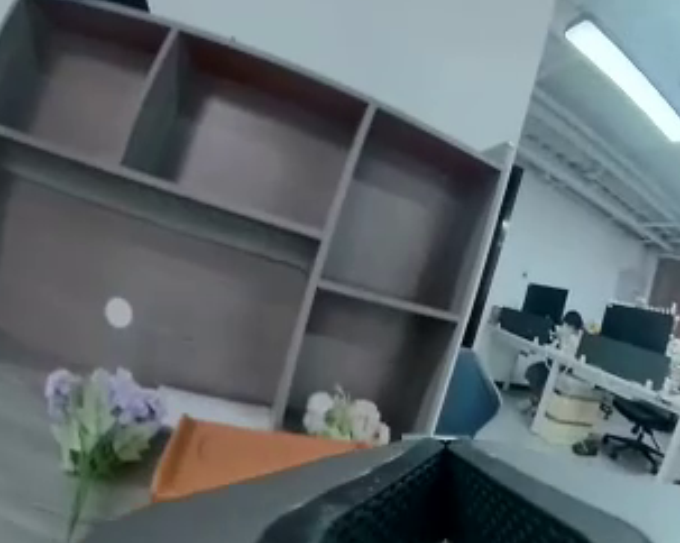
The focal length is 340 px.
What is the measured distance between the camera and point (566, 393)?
2.27 metres

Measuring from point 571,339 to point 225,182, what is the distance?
289.6cm

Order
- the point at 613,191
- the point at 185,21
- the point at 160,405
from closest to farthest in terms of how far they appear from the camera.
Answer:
the point at 160,405 < the point at 185,21 < the point at 613,191

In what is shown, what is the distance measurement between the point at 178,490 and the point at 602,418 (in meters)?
4.08

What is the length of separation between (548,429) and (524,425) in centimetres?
30.2

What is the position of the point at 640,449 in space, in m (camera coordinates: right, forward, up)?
(2.528, 1.986, -1.658)

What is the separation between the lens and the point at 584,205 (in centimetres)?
357.4

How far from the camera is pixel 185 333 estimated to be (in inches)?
23.73

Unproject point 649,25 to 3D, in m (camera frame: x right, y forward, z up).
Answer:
(1.685, 1.151, 1.506)

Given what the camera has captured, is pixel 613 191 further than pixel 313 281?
Yes

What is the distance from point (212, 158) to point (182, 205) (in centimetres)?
9.3

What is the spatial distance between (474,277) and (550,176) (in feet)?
12.43

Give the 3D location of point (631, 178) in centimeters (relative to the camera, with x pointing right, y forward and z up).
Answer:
(296.3, 257.3, 101.7)

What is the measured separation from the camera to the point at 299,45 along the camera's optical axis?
569mm

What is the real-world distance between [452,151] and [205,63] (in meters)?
0.44

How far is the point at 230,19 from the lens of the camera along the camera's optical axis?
1.780ft

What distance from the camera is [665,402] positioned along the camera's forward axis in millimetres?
1350

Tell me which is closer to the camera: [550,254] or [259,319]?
[259,319]

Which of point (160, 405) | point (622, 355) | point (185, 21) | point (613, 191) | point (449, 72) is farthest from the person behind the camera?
point (613, 191)

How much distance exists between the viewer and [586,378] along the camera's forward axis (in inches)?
81.41

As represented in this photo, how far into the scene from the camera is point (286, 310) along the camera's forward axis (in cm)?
62.9

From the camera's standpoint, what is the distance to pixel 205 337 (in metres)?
0.61
